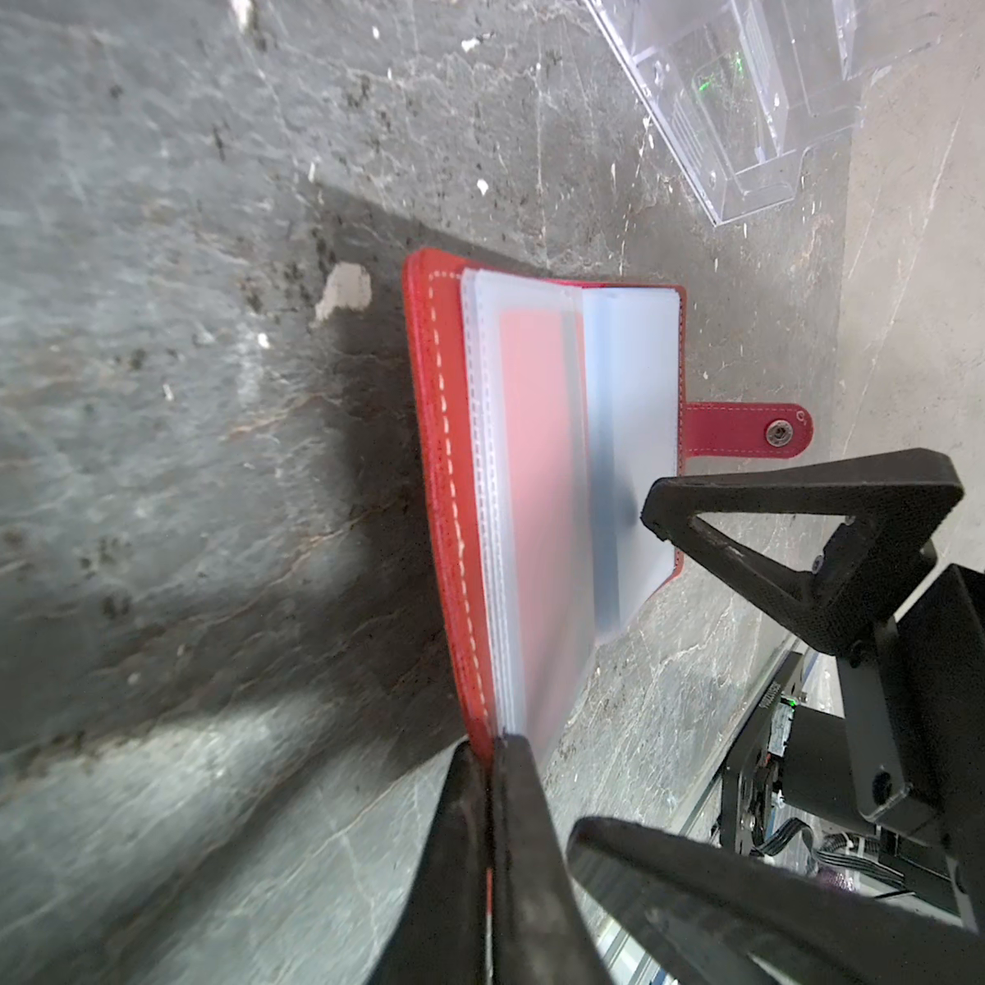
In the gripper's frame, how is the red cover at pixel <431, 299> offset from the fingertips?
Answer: Left 0.3 inches, up 2.8 inches, forward 0.8 inches
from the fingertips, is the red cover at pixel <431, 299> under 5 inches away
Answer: Yes
